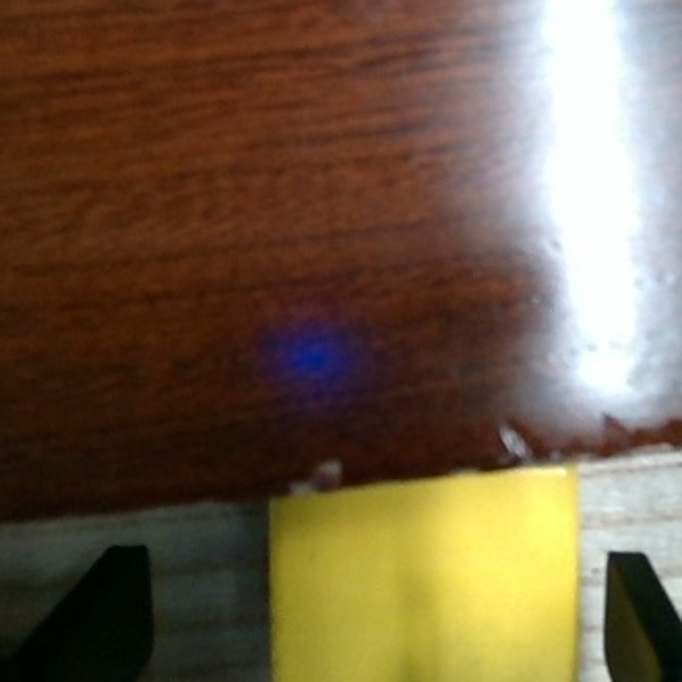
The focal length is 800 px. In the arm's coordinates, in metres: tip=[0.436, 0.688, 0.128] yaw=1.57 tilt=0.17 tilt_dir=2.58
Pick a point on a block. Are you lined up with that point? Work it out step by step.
Block: pixel (422, 618)
Where the gripper would land: (386, 573)
Offset right in the image: about 0.004 m
Offset up in the image: about 0.005 m, after correcting for the viewing angle (in raw pixels, the point is below the landing spot)
Image right, in the arm's axes = (cos(yaw), sin(yaw)) = (cos(1.57), sin(1.57)) = (0.001, 1.000)
Image up, in the arm's axes = (-sin(yaw), cos(yaw)) = (-1.000, 0.001)
Move = offset right * image right + offset up * image up = 0.004 * (0.001, 1.000) + 0.005 * (-1.000, 0.001) = (-0.005, 0.004) m
Target = tip + move = (0.436, 0.688) + (-0.005, 0.004) = (0.431, 0.692) m
Length of the move = sqrt((-0.005)^2 + 0.004^2) = 0.006 m
Lined up (within 0.02 m)? 0.006 < 0.02, so yes
